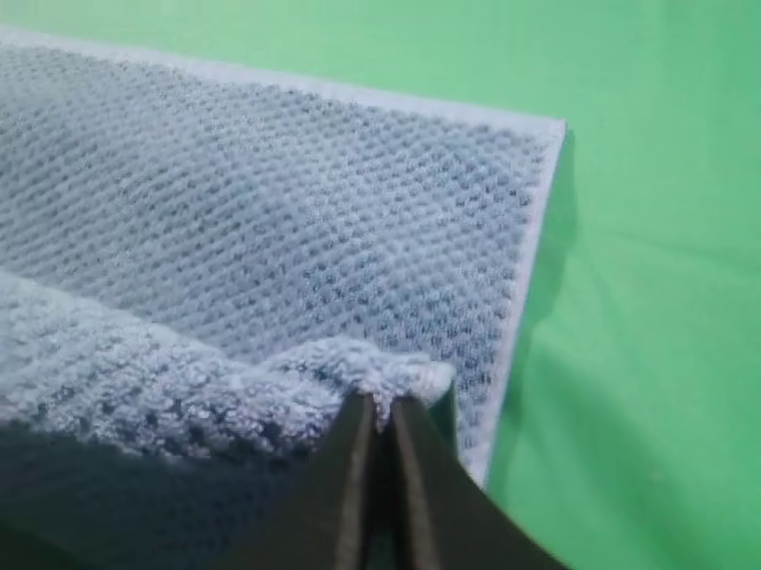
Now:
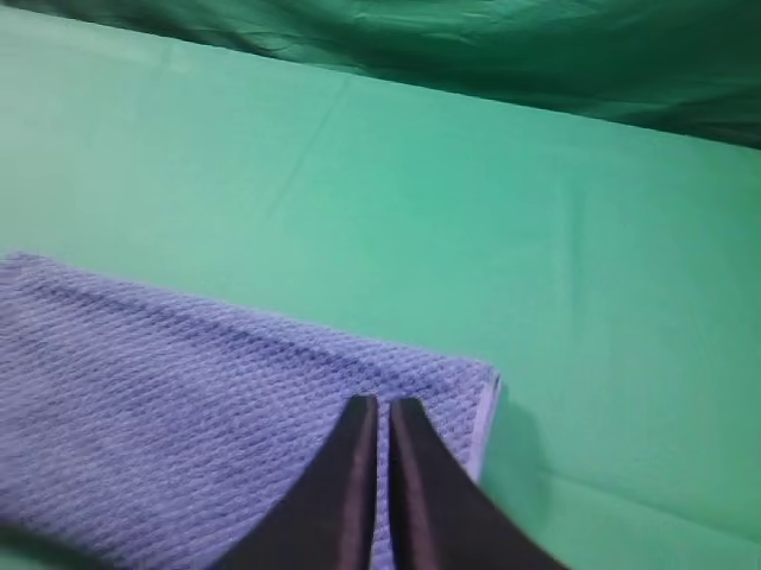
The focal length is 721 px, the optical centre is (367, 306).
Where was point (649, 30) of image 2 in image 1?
out of view
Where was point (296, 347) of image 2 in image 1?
[254, 92]
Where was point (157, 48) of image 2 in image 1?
out of view
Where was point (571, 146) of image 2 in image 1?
out of view
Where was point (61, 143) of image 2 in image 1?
out of view
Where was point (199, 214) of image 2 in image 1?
out of view
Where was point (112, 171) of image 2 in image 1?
out of view
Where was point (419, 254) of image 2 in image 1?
out of view
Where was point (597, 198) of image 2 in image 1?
out of view
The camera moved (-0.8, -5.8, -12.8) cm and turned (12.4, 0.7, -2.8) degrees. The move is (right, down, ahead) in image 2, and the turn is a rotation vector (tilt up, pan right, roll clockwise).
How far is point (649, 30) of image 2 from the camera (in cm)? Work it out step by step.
Match in image 1: out of view, so can't triangulate
Depth ≈ 61.5 cm
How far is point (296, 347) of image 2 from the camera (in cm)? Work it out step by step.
Match in image 1: (254, 92)
Lens distortion: small
Corrected for the turn = (254, 92) rotated by (-12.4, -0.7, 2.8) degrees = (256, 248)
Parallax in y = 248 - 347 = -99 px
Pixels from centre = 248 - 306 = -58 px
Depth = (focal length × move down - pixels from centre × move ahead) / parallax = (721 × (-5.8) - (-58) × (-12.8)) / (-99) = (-4181.8 - 742.4) / (-99) = -4924.2 / (-99) = 49.7 cm
